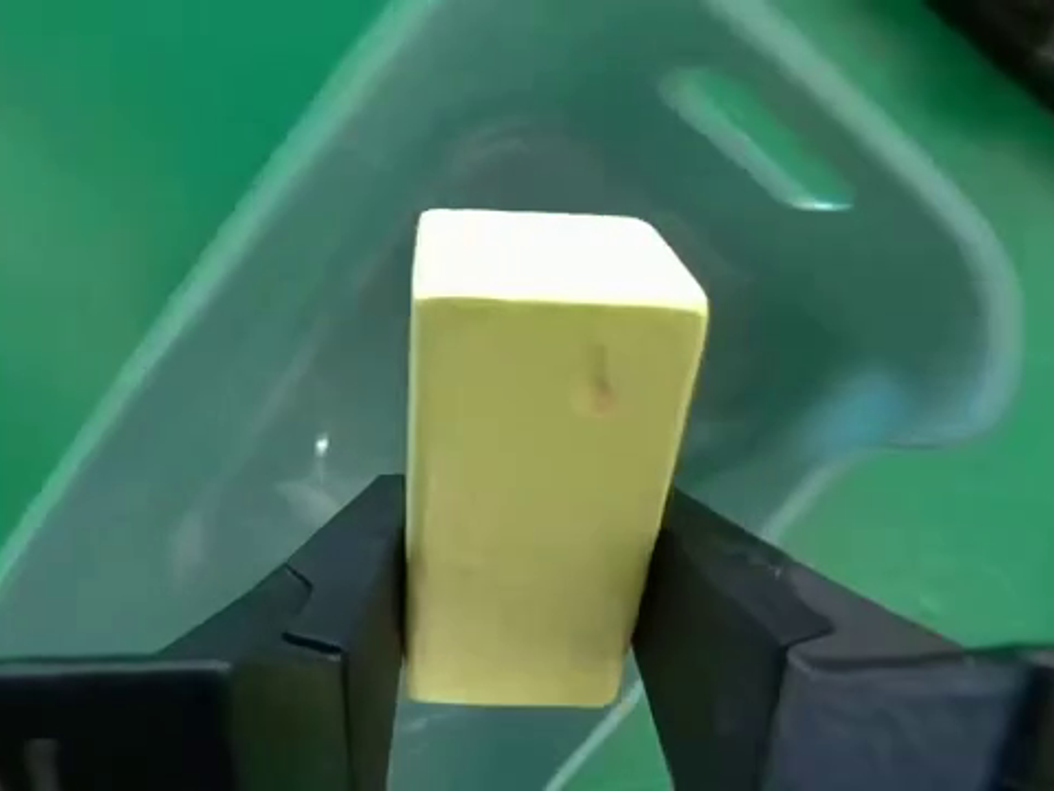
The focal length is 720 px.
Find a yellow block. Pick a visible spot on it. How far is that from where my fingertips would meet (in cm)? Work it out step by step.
Where the fingertips would meet: at (528, 513), depth ~ 10.9 cm
Yellow block: at (558, 319), depth ~ 7.3 cm
Forward = object depth - fingertip depth = 7.3 - 10.9 = -3.6 cm
Right of the fingertips ~ 0.0 cm
Down from the fingertips ~ -2.6 cm
Distance = sqrt(forward**2 + right**2 + down**2) = sqrt((-3.6)**2 + 0.0**2 + (-2.6)**2) = 4.4 cm
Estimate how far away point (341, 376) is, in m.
0.158
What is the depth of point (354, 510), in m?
0.092
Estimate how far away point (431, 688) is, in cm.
9.2
